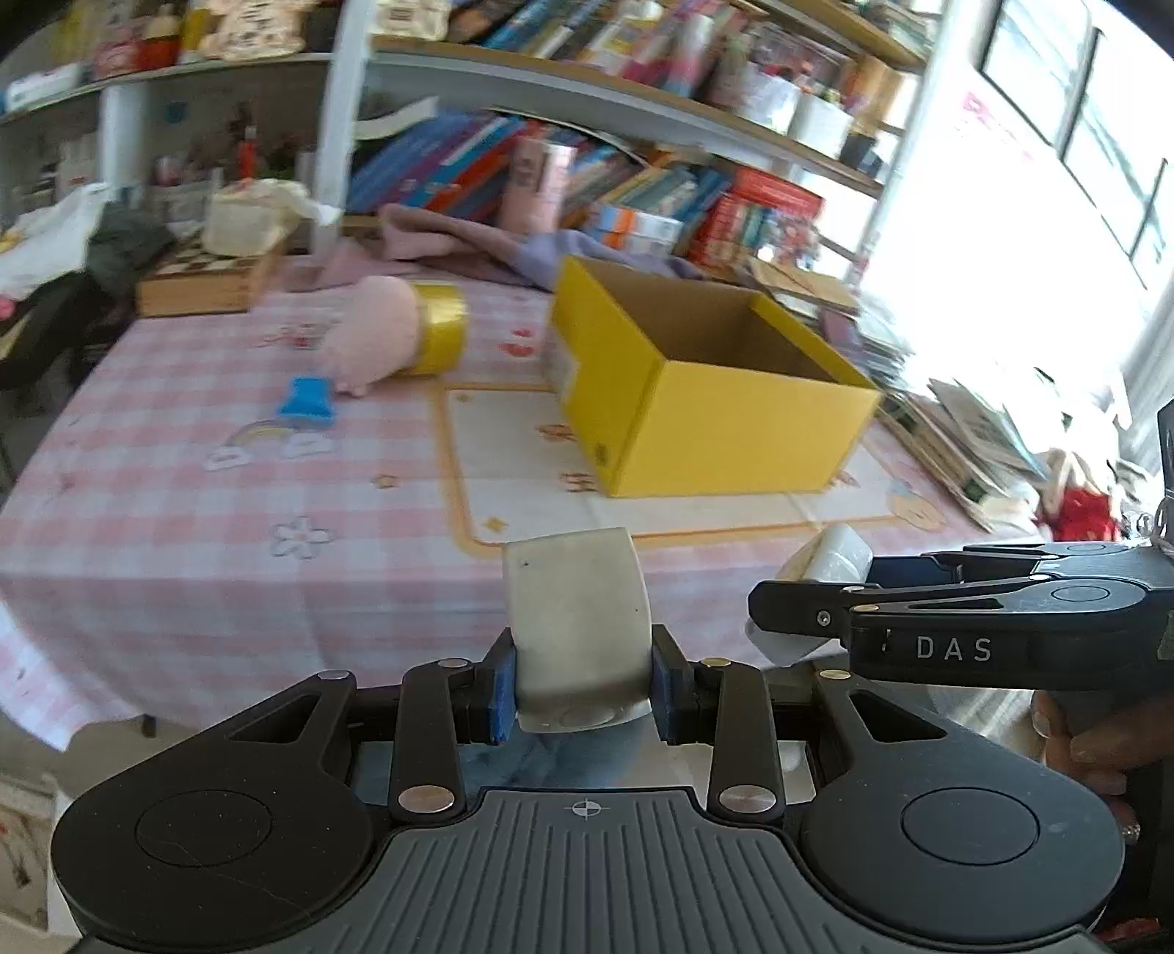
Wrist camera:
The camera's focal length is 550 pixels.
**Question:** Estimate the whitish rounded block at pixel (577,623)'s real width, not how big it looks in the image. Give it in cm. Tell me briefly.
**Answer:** Approximately 3.6cm.

